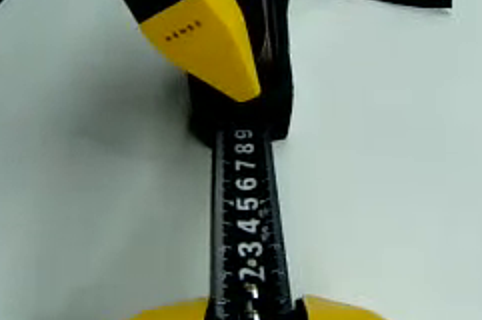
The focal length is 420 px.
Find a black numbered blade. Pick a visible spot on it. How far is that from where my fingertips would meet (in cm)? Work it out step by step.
Where the fingertips would meet: pixel (273, 294), depth ≈ 12.5 cm
Black numbered blade: pixel (251, 305), depth ≈ 11.3 cm
Ahead = object depth - fingertip depth = 11.3 - 12.5 = -1.2 cm
Right of the fingertips ≈ -0.7 cm
Down from the fingertips ≈ -0.2 cm
Distance = √(ahead² + right² + down²) = √((-1.2)² + (-0.7)² + (-0.2)²) = 1.4 cm
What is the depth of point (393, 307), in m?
0.124
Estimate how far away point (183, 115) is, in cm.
21.2
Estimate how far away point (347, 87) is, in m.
0.216
